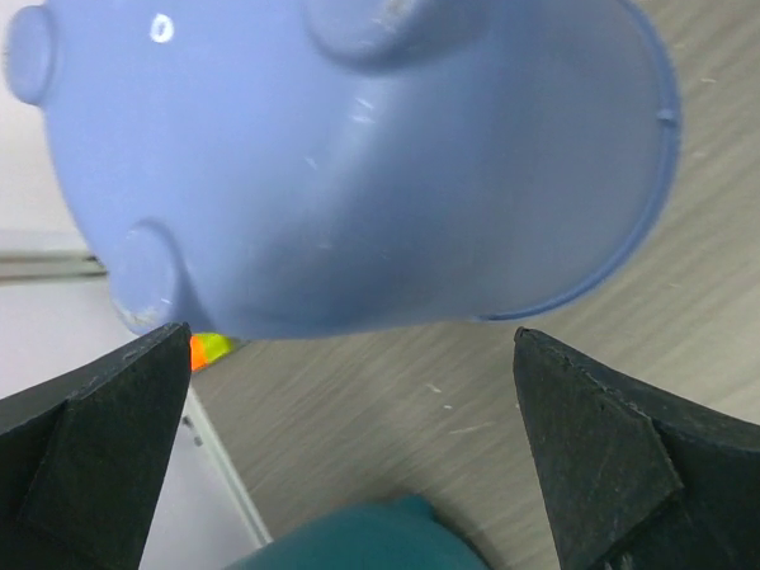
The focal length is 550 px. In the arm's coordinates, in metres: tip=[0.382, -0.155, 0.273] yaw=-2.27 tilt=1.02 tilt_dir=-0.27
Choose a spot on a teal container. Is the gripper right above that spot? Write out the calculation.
Teal container: at (388, 537)
Spot straight below the gripper: (570, 299)
Gap right in the image: about -0.105 m
Gap up in the image: about -0.161 m
Image right, in the arm's axes = (cos(yaw), sin(yaw)) = (cos(-2.27), sin(-2.27)) = (-0.644, -0.765)
Image up, in the arm's axes = (-sin(yaw), cos(yaw)) = (0.765, -0.644)
Move = gap right * image right + gap up * image up = -0.105 * (-0.644, -0.765) + (-0.161) * (0.765, -0.644) = (-0.056, 0.184) m
New position = tip + move = (0.382, -0.155) + (-0.056, 0.184) = (0.326, 0.029) m
Distance to move = sqrt((-0.056)^2 + 0.184^2) = 0.192 m
Lined up (within 0.02 m)? 0.192 >= 0.02, so no
